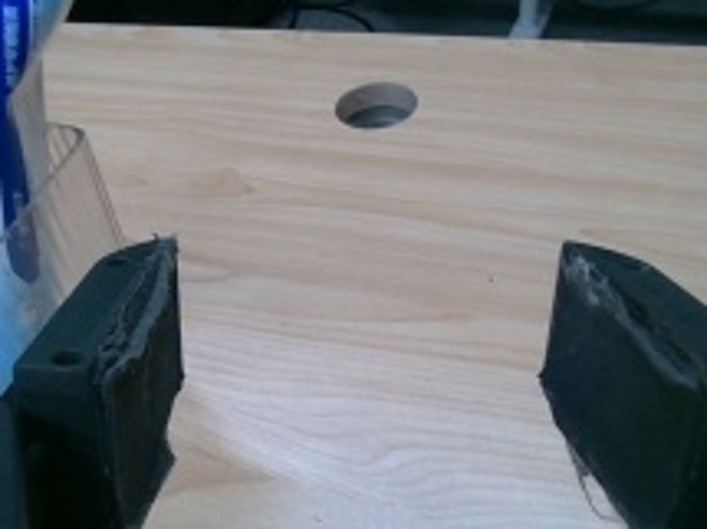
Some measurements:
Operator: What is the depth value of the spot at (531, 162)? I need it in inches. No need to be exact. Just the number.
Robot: 15
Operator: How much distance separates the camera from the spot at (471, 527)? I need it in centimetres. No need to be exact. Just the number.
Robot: 25
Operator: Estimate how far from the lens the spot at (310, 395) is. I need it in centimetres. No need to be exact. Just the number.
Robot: 29
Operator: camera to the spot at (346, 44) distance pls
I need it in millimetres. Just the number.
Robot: 487
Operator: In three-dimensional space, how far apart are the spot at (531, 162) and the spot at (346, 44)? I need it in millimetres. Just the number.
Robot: 175
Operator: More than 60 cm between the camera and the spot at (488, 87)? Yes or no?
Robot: No
